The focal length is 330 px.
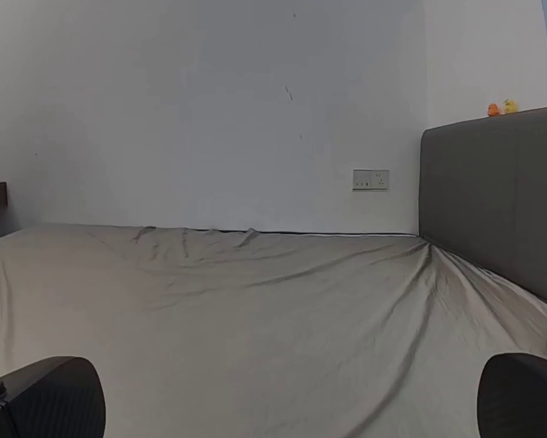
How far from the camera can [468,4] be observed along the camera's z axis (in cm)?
96.3

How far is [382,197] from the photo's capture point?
152.0 centimetres

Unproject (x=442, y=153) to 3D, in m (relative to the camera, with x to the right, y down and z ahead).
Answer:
(0.687, -0.263, 1.224)

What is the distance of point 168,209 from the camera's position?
1558 mm

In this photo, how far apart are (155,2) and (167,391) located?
1685mm

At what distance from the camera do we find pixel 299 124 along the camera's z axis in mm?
1475

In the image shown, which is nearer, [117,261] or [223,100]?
[117,261]

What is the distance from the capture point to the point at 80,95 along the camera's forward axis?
146.4 cm

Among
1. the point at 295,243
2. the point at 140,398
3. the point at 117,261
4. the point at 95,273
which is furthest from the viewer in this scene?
the point at 295,243

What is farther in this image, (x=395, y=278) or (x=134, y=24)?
(x=134, y=24)

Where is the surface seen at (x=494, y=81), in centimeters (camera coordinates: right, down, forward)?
(74.4, -45.8, 89.8)

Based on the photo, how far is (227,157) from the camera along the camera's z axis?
4.951 ft

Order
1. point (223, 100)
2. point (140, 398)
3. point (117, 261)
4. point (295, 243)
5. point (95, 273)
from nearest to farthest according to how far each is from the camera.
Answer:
point (140, 398) < point (95, 273) < point (117, 261) < point (295, 243) < point (223, 100)

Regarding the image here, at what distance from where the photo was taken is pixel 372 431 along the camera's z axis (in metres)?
0.371

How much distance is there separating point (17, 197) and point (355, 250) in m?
1.821

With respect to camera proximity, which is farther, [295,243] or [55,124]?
[55,124]

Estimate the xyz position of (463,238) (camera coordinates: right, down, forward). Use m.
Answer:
(0.685, 0.077, 1.077)

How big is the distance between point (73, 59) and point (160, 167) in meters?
0.793

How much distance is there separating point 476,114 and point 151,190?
1446 mm

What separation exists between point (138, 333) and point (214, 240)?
2.487 ft

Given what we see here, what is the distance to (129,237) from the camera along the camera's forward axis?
1369 millimetres

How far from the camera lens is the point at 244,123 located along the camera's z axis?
1480mm

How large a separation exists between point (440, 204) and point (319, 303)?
2.605ft
